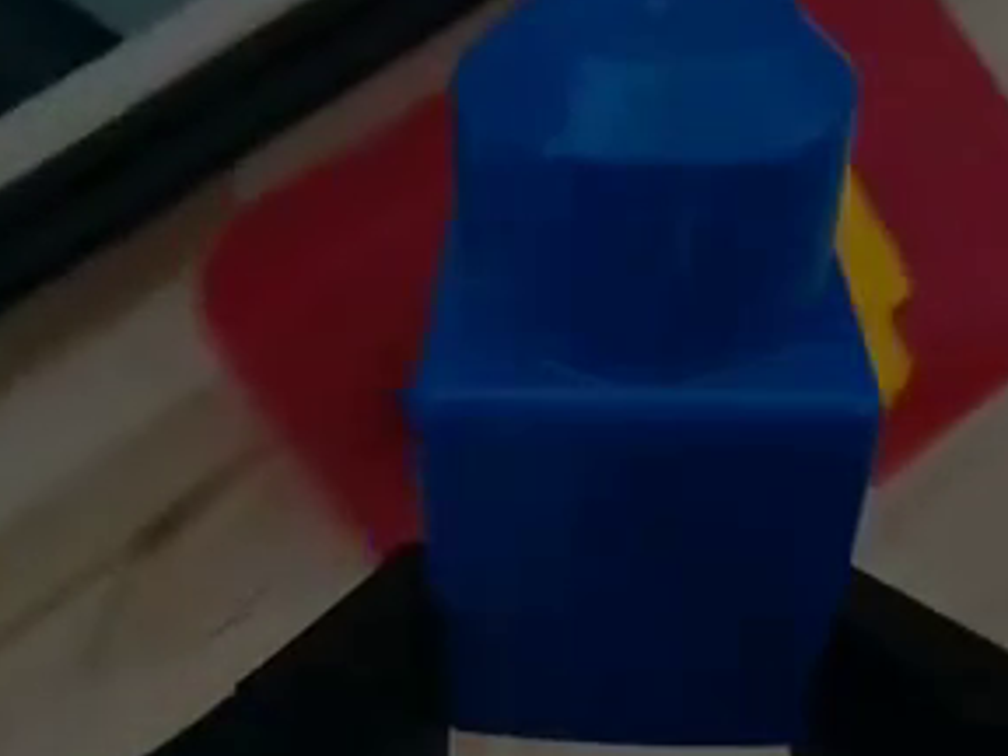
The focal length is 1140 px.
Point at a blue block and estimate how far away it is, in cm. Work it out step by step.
Position in the image: (642, 390)
Edge pixels: (425, 355), (862, 355)
Apparent span = 862 - 425 = 437 px
Physical span ≈ 3.0 cm
Distance = focal length · physical span / apparent span = 1140 · 3.0 / 437 = 7.8 cm
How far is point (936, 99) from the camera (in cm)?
28.2
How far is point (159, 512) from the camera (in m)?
0.278
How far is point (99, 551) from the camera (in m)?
0.274
